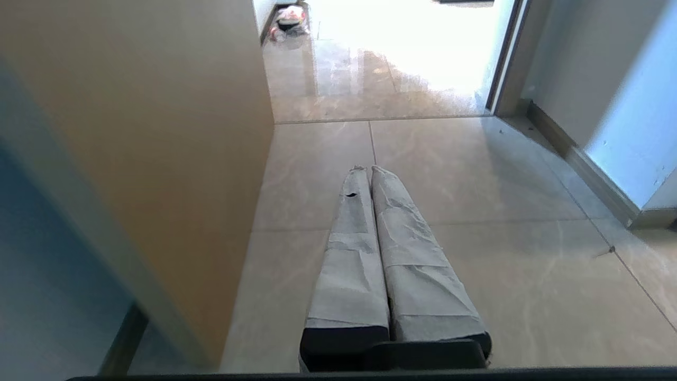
Measured from the camera, the spot at (x=271, y=61) is 199.8 cm away.
Comparing the spot at (x=544, y=154) with the spot at (x=577, y=218), the nearer to the camera is the spot at (x=577, y=218).
Of the spot at (x=234, y=105) and the spot at (x=27, y=120), the one in front from the camera's view is the spot at (x=27, y=120).
The estimated depth of the spot at (x=250, y=276) from the camera is 90.6 cm.
